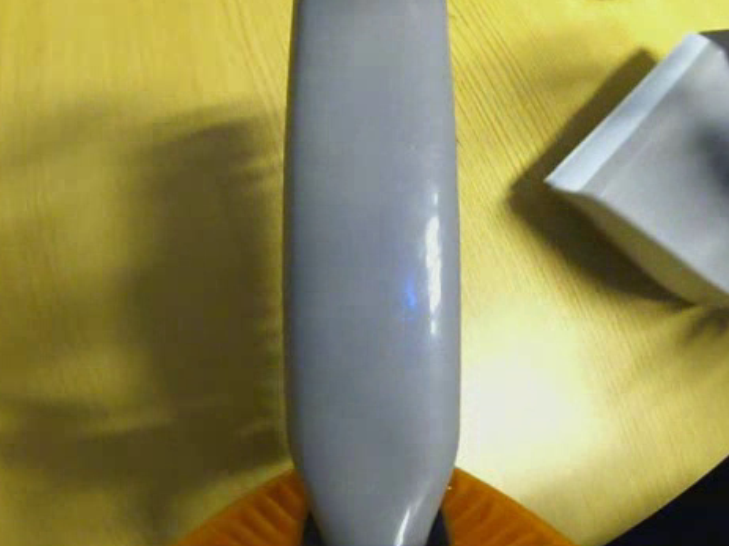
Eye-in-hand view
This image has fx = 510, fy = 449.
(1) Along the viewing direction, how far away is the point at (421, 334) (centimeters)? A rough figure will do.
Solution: Roughly 10 cm from the viewpoint.
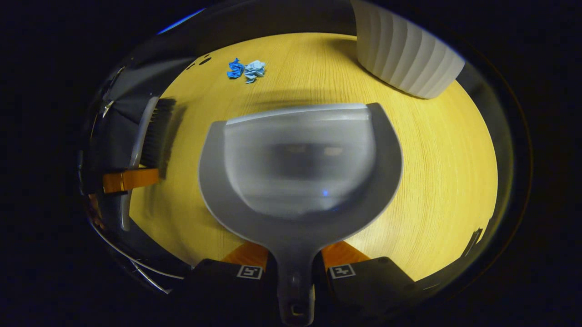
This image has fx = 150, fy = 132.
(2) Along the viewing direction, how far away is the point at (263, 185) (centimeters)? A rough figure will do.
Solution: Roughly 15 cm from the viewpoint.
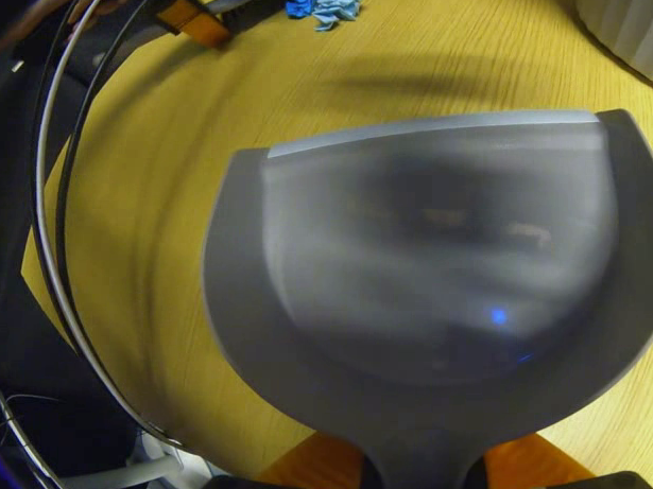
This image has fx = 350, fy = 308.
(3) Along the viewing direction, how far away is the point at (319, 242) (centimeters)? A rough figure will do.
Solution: Roughly 17 cm from the viewpoint.
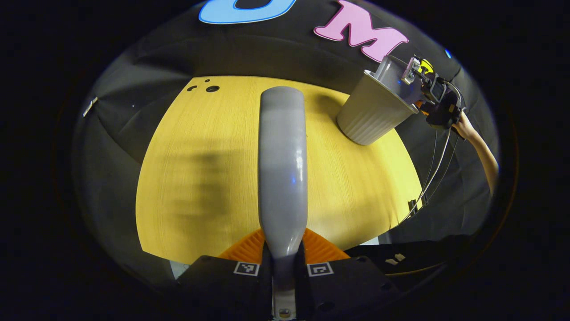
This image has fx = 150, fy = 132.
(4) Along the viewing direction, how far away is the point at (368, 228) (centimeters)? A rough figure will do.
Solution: Roughly 31 cm from the viewpoint.
